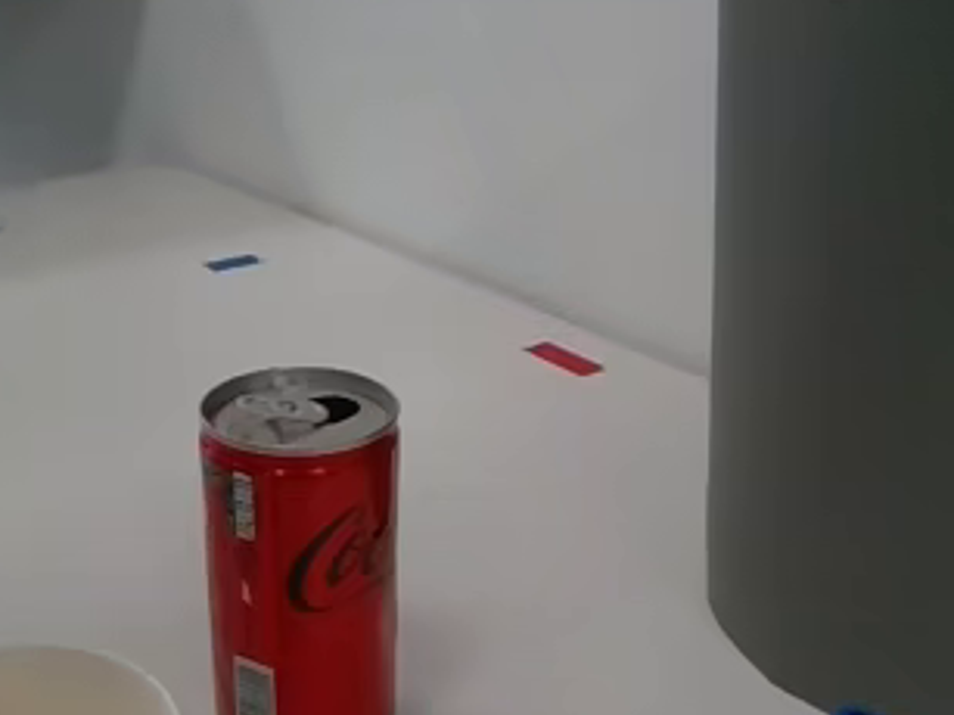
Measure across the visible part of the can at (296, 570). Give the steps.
Real size ≈ 4.8 cm
Edge pixels: (209, 570), (393, 570)
Size in pixels = 393 − 209 = 184 px
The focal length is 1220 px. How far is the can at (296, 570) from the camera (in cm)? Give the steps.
Distance from the camera = focal length × real size ÷ size in pixels = 1220 × 4.8 ÷ 184 = 31.8 cm
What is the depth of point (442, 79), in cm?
73.0
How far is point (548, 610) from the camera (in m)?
0.418
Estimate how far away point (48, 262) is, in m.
0.774
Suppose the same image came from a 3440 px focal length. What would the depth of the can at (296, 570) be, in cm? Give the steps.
Distance from the camera = focal length × real size ÷ size in pixels = 3440 × 4.8 ÷ 184 = 89.7 cm
